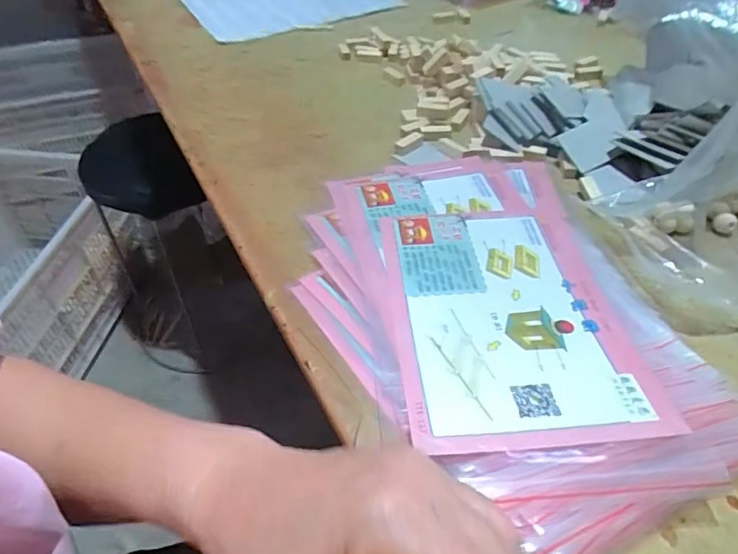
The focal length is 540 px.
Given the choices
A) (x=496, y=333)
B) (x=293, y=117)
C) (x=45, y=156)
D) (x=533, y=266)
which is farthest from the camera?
(x=45, y=156)

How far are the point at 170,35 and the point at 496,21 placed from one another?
48.1 cm

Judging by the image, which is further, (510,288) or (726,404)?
(510,288)

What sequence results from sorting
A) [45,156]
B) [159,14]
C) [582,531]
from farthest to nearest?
[45,156], [159,14], [582,531]

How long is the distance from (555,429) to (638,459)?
0.133ft

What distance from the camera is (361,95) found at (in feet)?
2.000

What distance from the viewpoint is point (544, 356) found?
0.324m

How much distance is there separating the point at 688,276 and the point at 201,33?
0.666 m

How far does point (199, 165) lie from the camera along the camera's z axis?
498 millimetres

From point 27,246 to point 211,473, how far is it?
1.522 meters

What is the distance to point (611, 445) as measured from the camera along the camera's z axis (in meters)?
0.272

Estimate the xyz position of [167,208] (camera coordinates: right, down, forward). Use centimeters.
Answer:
(-35.7, -12.1, 95.6)

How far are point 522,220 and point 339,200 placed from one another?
15.0 centimetres

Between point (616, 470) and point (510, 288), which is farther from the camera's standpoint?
point (510, 288)

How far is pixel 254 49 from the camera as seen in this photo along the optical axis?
0.697m

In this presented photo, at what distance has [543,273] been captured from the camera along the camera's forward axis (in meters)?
0.384

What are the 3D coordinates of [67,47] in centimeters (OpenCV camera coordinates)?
(-108.9, -82.7, 194.7)

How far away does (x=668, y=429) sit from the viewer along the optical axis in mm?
279

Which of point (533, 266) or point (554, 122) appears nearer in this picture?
point (533, 266)

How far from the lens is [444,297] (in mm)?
367

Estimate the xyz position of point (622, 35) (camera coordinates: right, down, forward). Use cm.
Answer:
(34.5, -33.0, 73.6)

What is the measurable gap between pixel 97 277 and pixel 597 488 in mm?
1314

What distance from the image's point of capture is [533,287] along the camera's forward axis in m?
0.372
